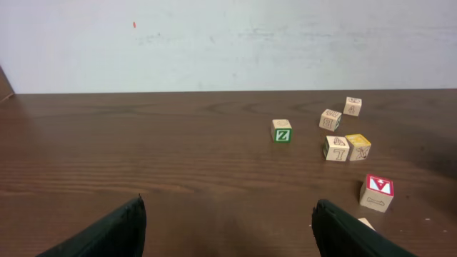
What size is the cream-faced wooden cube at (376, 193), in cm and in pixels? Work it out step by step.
Actual size ≈ 4.1 cm
Endpoints: (372, 208), (382, 177)
Apparent size = √((382 - 372)² + (208 - 177)²) = 33 px
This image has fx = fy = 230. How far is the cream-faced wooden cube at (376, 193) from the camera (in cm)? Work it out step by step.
Depth = focal length × actual size / apparent size = 230 × 4.1 / 33 = 28.6 cm
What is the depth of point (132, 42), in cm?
54.2
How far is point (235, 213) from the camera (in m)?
0.289
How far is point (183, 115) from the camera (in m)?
0.501
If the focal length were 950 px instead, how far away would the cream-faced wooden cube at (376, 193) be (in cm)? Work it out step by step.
Depth = focal length × actual size / apparent size = 950 × 4.1 / 33 = 118.0 cm
